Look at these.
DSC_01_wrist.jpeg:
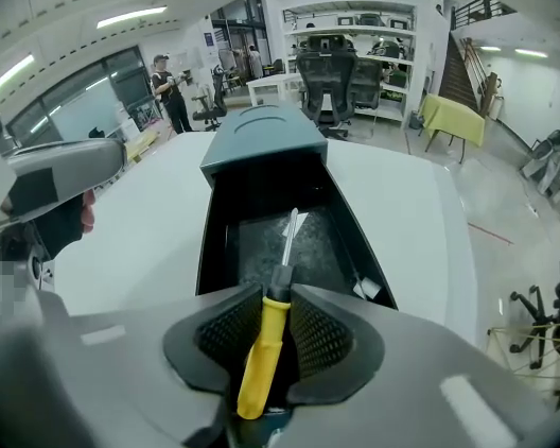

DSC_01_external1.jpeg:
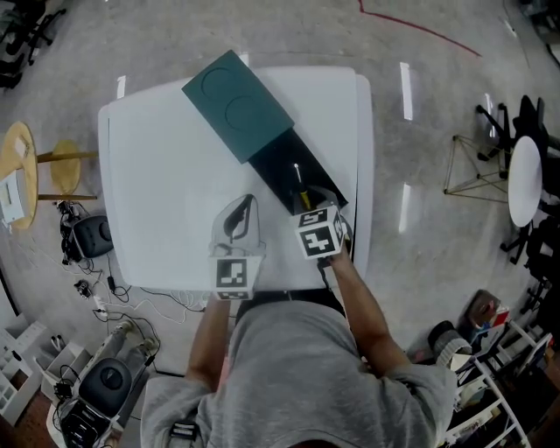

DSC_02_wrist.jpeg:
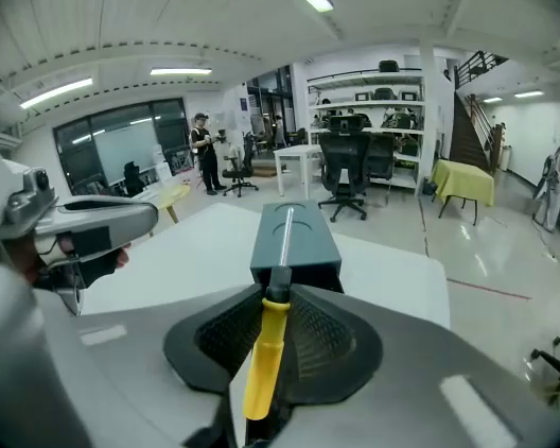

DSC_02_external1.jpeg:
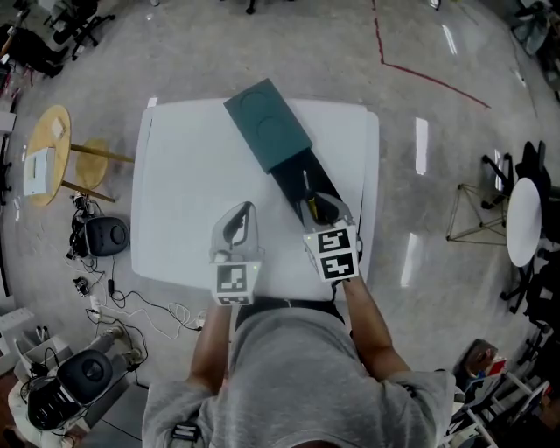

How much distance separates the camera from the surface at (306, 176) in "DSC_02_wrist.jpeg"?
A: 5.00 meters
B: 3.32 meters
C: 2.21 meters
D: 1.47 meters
C: 2.21 meters
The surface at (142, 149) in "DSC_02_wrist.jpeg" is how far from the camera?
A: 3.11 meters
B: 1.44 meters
A: 3.11 meters
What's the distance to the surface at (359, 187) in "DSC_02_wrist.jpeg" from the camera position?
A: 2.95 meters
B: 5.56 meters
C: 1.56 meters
C: 1.56 meters
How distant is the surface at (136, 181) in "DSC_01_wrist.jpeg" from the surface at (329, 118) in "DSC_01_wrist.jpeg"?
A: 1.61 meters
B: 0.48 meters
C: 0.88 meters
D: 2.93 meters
A: 1.61 meters
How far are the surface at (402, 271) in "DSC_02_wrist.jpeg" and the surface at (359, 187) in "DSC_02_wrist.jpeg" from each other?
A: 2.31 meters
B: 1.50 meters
B: 1.50 meters
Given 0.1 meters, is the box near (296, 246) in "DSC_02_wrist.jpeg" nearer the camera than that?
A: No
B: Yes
A: No
